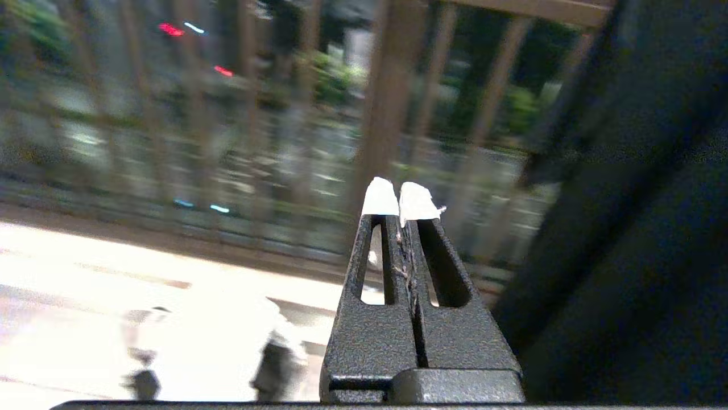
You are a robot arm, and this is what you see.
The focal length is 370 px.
**Question:** Find the depth of the spot at pixel x=145, y=386.
A. 0.706 m
B. 1.517 m
**Answer:** A. 0.706 m

**Question:** the depth at the spot at pixel x=344, y=225?
A. 0.673 m
B. 1.084 m
C. 0.418 m
**Answer:** B. 1.084 m

**Question:** For this image, is the spot at pixel x=268, y=363 less than 1 m away from the camera?
A. Yes
B. No
**Answer:** A. Yes

